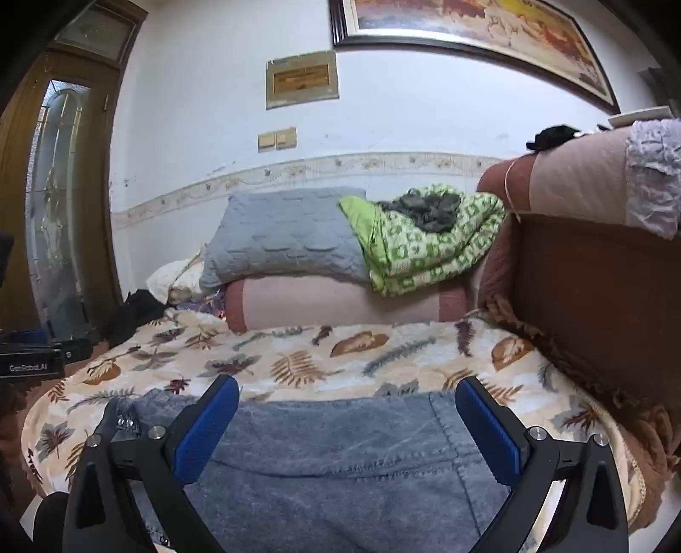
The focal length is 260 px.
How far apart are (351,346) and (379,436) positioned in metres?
0.340

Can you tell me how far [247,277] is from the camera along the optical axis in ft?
2.804

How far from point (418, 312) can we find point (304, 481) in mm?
609

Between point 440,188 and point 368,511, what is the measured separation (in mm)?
984

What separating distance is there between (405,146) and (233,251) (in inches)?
31.38

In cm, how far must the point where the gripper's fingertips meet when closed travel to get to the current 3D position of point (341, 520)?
22.3

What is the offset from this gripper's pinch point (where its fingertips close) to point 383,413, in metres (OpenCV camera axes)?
(0.064, 0.155, 0.282)

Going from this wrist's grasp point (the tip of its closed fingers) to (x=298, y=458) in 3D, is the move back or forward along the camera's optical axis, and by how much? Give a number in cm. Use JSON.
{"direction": "forward", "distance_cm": 18.4}

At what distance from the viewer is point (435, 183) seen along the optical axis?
0.961 m

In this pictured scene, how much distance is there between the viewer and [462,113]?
859 millimetres

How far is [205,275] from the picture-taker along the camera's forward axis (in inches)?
32.86

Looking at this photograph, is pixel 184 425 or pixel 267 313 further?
pixel 267 313

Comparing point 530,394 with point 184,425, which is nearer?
point 184,425

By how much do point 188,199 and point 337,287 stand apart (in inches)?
35.39

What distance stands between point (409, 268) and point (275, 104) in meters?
0.954

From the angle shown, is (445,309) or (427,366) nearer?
(427,366)

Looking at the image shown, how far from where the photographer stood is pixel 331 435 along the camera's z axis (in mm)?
362

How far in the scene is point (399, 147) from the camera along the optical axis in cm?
93.4

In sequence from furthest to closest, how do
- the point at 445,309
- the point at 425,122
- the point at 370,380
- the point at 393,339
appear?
the point at 425,122, the point at 445,309, the point at 393,339, the point at 370,380

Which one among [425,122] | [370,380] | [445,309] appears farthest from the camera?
[425,122]

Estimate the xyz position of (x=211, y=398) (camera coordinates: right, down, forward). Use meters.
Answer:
(-0.052, 0.039, 0.088)

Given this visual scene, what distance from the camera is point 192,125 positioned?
0.934 metres

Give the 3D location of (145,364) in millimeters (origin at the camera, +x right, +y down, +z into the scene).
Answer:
(-567, 183, 567)

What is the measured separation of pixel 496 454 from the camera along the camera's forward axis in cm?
6.6

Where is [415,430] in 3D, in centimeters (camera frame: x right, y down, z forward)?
(10.8, 20.1, 35.7)

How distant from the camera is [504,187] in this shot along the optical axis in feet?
2.241

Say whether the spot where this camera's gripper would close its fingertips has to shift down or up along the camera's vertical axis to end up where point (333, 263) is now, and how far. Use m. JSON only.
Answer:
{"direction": "up", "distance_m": 0.146}
